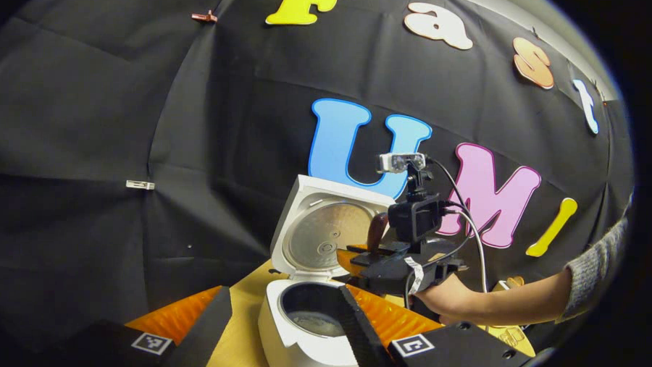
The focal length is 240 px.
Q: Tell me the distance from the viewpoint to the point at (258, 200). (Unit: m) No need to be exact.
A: about 0.71 meters
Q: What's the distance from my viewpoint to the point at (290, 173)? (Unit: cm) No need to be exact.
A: about 67 centimeters
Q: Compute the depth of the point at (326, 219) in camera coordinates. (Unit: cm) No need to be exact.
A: about 44 centimeters
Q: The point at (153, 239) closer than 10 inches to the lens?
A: no
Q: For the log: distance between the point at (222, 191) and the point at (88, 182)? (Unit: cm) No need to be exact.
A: about 45 centimeters
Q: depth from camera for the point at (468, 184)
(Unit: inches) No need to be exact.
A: about 23 inches
